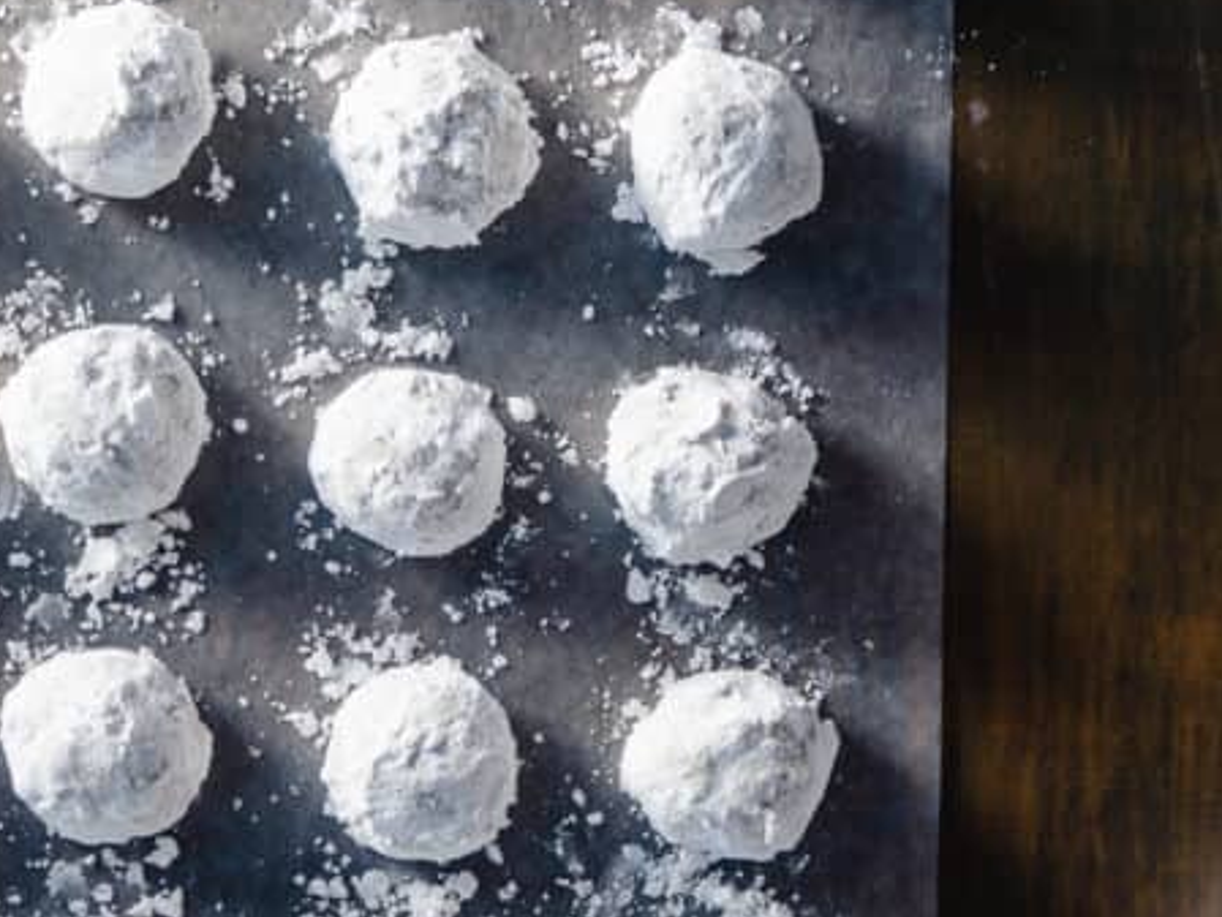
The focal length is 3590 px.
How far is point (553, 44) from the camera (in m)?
0.616
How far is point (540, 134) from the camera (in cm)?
61.6
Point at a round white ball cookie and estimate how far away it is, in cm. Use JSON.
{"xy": [719, 153], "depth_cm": 60.0}
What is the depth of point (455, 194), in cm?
60.2
